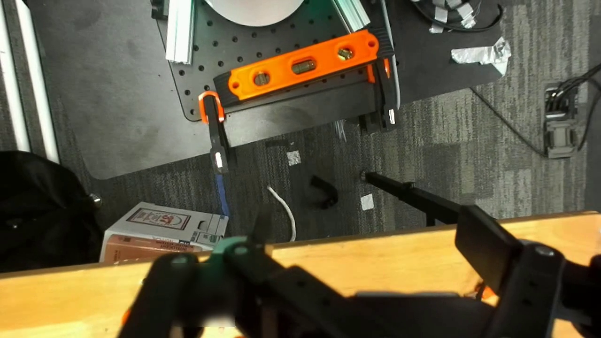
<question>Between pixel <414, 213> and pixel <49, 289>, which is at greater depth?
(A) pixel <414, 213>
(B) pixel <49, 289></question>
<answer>(A)</answer>
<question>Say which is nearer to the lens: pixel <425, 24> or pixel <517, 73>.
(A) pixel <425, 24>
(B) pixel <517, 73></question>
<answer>(A)</answer>
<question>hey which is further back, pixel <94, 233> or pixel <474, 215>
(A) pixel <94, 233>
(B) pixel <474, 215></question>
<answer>(A)</answer>
